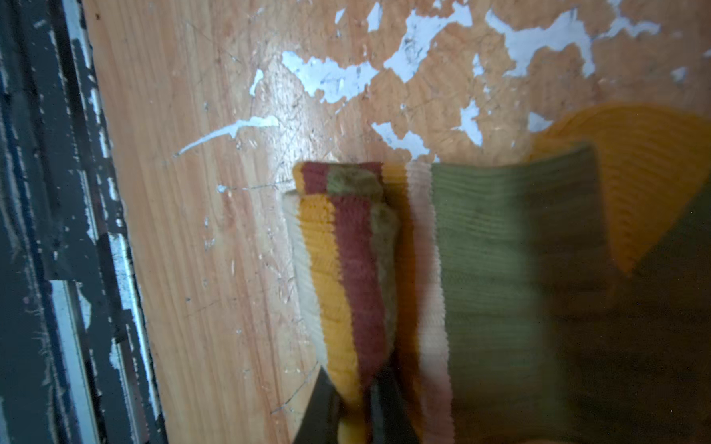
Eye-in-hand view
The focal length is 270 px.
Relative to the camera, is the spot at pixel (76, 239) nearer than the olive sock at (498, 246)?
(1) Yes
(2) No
(2)
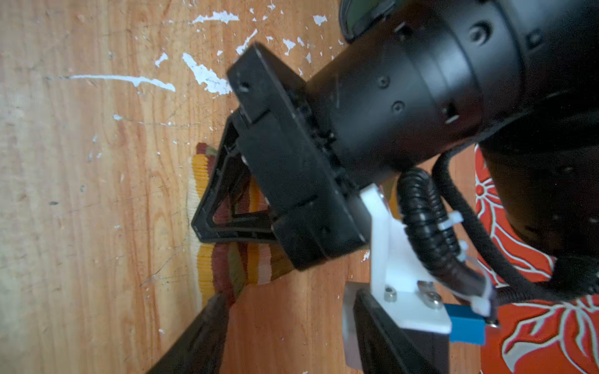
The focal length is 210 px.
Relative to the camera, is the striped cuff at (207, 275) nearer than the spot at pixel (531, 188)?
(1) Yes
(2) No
(2)
